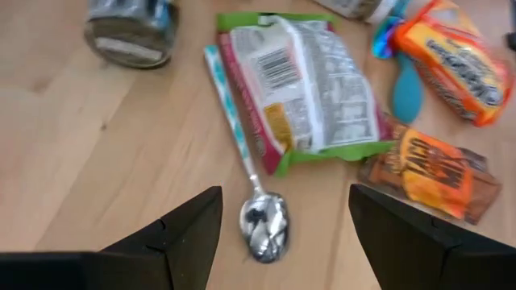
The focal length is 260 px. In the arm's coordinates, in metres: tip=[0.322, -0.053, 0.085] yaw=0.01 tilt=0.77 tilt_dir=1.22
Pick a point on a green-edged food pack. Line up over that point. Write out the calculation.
Green-edged food pack: at (318, 121)
Spot straight below the gripper: (235, 214)
Offset right in the picture: about 0.051 m
Offset up in the picture: about 0.064 m
Picture right, in the arm's axes = (cos(yaw), sin(yaw)) = (cos(0.01), sin(0.01)) = (1.000, 0.010)
Picture up, in the arm's axes = (-sin(yaw), cos(yaw)) = (-0.010, 1.000)
Move = offset right * picture right + offset up * picture up = 0.051 * (1.000, 0.010) + 0.064 * (-0.010, 1.000) = (0.050, 0.065) m
New position = tip + move = (0.322, -0.053) + (0.050, 0.065) = (0.372, 0.012) m
Distance to move = sqrt(0.050^2 + 0.065^2) = 0.082 m
Lined up already (within 0.02 m)? 0.082 >= 0.02, so no
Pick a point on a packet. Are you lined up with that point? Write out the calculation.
Packet: at (470, 77)
Spot straight below the gripper: (235, 214)
Offset right in the picture: about 0.229 m
Offset up in the picture: about 0.140 m
Picture right, in the arm's axes = (cos(yaw), sin(yaw)) = (cos(0.01), sin(0.01)) = (1.000, 0.010)
Picture up, in the arm's axes = (-sin(yaw), cos(yaw)) = (-0.010, 1.000)
Move = offset right * picture right + offset up * picture up = 0.229 * (1.000, 0.010) + 0.140 * (-0.010, 1.000) = (0.228, 0.142) m
New position = tip + move = (0.322, -0.053) + (0.228, 0.142) = (0.550, 0.089) m
Distance to move = sqrt(0.228^2 + 0.142^2) = 0.269 m
Lined up (within 0.02 m)? 0.269 >= 0.02, so no
